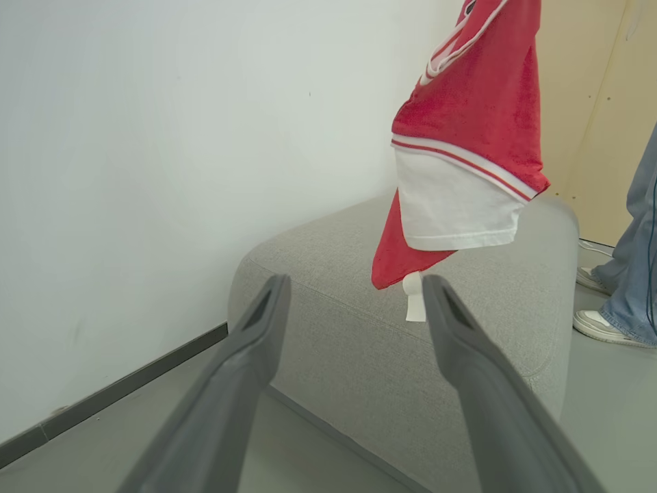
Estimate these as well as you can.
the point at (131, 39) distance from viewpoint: 58.1 cm.
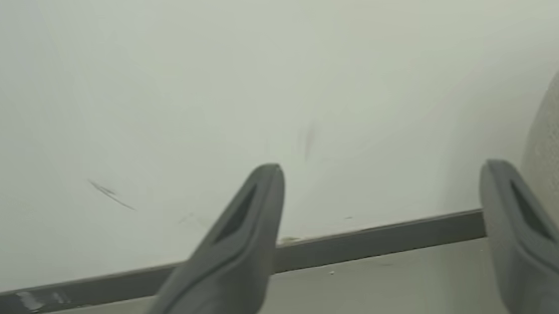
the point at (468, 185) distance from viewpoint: 60.7 cm.
